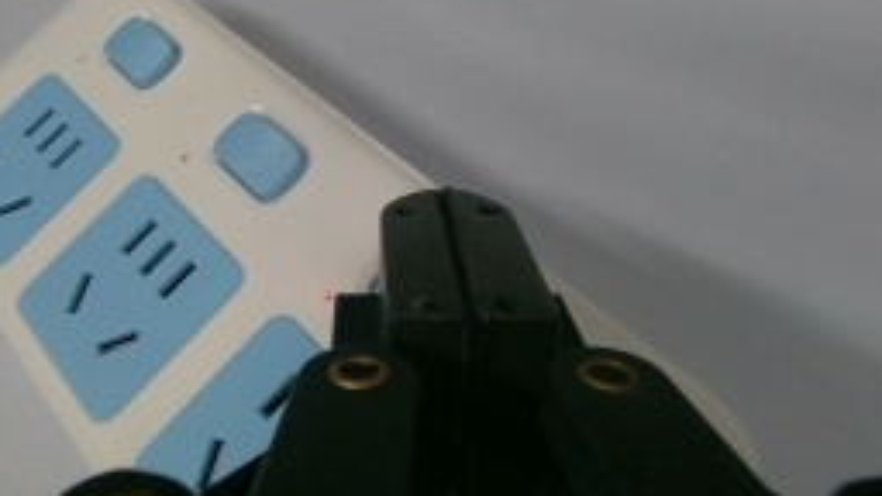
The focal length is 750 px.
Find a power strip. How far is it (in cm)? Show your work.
Position in the image: (153, 194)
Edges: (34, 374), (268, 62)
Span in pixels = √((268 − 34)² + (374 − 62)²) = 390 px
Actual span ≈ 6.9 cm
Distance = focal length × actual span ÷ span in pixels = 750 × 6.9 ÷ 390 = 13.3 cm
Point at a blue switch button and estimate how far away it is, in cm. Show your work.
Position in the image: (260, 153)
Edges: (237, 179), (284, 132)
Span in pixels = √((284 − 237)² + (179 − 132)²) = 66 px
Actual span ≈ 1.1 cm
Distance = focal length × actual span ÷ span in pixels = 750 × 1.1 ÷ 66 = 12.5 cm
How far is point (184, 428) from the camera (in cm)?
11.4
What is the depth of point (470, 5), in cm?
17.2
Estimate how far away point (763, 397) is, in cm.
11.9
